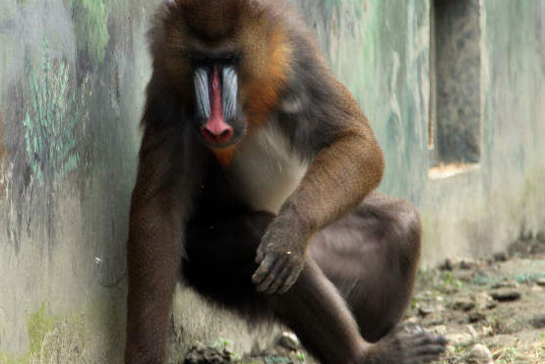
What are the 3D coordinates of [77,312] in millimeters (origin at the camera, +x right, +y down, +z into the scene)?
(-734, 490, 8282)

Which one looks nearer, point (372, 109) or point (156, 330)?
point (156, 330)

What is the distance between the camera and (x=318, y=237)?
9756 millimetres

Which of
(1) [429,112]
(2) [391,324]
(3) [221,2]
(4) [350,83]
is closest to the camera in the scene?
(3) [221,2]

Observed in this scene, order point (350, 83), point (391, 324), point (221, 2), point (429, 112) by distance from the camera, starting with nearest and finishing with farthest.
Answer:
point (221, 2)
point (391, 324)
point (350, 83)
point (429, 112)

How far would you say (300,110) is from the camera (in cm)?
890

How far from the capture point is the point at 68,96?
825 cm

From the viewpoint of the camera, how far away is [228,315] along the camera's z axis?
34.3 ft

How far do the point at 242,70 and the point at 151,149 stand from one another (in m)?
0.50

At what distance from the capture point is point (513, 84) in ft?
52.2

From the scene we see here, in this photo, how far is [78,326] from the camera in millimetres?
8282

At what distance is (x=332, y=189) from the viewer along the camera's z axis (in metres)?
8.50

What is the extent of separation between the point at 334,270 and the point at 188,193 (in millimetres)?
1187

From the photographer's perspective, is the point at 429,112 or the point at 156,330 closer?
the point at 156,330

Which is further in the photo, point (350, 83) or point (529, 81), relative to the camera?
point (529, 81)

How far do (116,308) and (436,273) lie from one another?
511 centimetres

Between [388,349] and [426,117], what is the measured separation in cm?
518

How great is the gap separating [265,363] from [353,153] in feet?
6.99

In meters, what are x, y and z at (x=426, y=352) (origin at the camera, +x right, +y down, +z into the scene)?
(0.65, 0.72, 9.31)

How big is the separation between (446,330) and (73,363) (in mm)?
3144

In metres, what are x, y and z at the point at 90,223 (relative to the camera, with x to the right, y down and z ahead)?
(-0.71, 0.16, 8.52)

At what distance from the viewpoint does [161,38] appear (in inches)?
332

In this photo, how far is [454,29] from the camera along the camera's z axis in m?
15.1
